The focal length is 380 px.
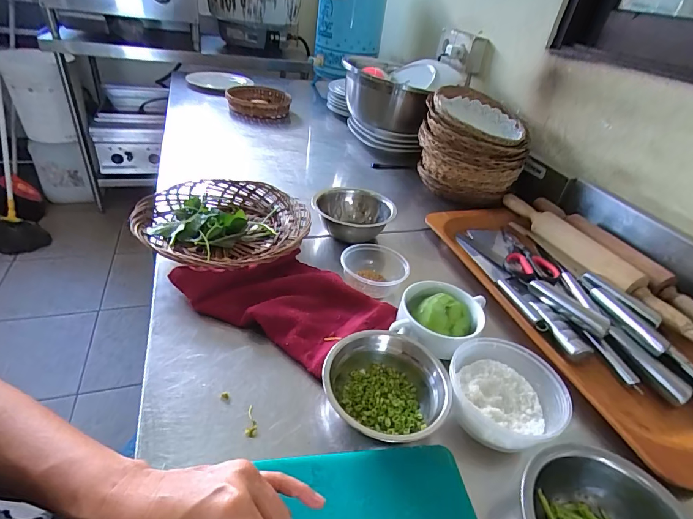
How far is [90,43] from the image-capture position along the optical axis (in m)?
1.58

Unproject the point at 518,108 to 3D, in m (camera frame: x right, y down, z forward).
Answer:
(0.462, -0.405, 1.029)

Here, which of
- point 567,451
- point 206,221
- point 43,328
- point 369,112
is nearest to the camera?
point 567,451

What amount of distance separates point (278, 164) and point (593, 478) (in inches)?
30.21

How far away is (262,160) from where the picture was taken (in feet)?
2.95

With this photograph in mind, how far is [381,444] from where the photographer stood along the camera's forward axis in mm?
369

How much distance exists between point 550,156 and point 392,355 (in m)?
0.73

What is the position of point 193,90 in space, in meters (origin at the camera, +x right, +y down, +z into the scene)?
(-0.498, -0.550, 1.250)

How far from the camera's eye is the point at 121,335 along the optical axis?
58.68 inches

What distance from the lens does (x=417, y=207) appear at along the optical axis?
2.782ft

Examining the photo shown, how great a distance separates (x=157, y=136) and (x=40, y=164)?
27.45 inches

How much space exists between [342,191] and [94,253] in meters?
1.69

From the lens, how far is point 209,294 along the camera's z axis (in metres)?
0.49

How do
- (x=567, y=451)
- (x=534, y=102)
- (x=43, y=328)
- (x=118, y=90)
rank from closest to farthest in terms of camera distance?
(x=567, y=451)
(x=534, y=102)
(x=43, y=328)
(x=118, y=90)

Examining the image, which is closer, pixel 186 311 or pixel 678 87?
pixel 186 311

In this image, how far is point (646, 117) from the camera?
0.73 meters

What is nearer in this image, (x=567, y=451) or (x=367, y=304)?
(x=567, y=451)

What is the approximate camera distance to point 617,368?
469mm

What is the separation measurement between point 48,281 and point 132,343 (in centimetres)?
53.7

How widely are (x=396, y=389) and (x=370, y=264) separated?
0.21 m

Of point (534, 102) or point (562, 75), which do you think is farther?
point (534, 102)

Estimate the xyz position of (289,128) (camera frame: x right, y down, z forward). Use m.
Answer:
(-0.164, -0.381, 1.114)

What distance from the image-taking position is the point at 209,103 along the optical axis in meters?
1.18
